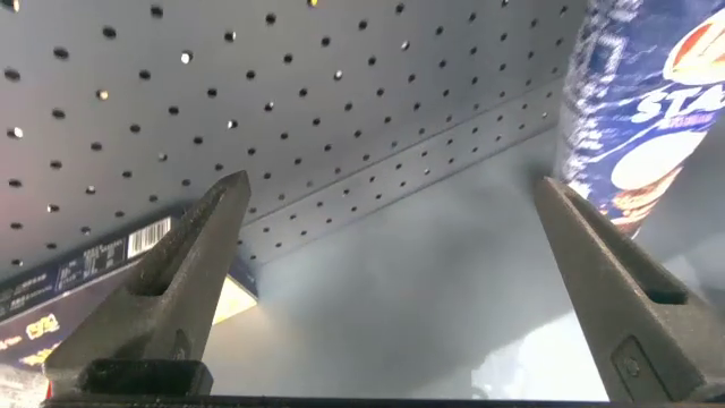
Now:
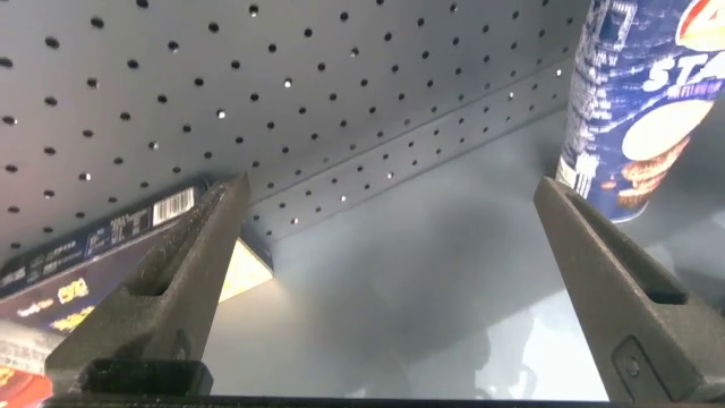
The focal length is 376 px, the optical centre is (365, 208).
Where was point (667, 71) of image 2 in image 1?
[659, 103]
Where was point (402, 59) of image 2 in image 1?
[389, 82]
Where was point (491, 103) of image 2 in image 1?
[480, 124]
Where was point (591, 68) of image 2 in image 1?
[579, 99]
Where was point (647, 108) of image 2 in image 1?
[637, 138]
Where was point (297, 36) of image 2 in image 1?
[276, 62]
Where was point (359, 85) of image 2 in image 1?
[344, 109]
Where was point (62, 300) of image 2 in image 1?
[32, 337]
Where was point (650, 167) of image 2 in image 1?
[642, 195]
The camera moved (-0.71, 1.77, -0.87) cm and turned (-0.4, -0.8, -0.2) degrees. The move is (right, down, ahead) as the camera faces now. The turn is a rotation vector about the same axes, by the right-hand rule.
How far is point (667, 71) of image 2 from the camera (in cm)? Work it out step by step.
Match in image 1: (659, 103)
Lens distortion: small
Corrected for the turn = (659, 103) rotated by (0.4, 0.8, 0.2) degrees = (669, 100)
Parallax in y = 100 - 71 = 29 px
Pixels from centre = 100 - 208 = -108 px
Depth = (focal length * move down - pixels from centre * move ahead) / parallax = (376 * 1.77 - (-108) * (-0.87)) / 29 = (665.52 - 93.96) / 29 = 571.56 / 29 = 19.7 cm
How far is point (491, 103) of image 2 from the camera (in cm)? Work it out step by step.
Match in image 1: (480, 124)
Lens distortion: small
Corrected for the turn = (480, 124) rotated by (0.4, 0.8, 0.2) degrees = (486, 121)
Parallax in y = 121 - 103 = 18 px
Pixels from centre = 121 - 208 = -87 px
Depth = (focal length * move down - pixels from centre * move ahead) / parallax = (376 * 1.77 - (-87) * (-0.87)) / 18 = (665.52 - 75.69) / 18 = 589.83 / 18 = 32.8 cm
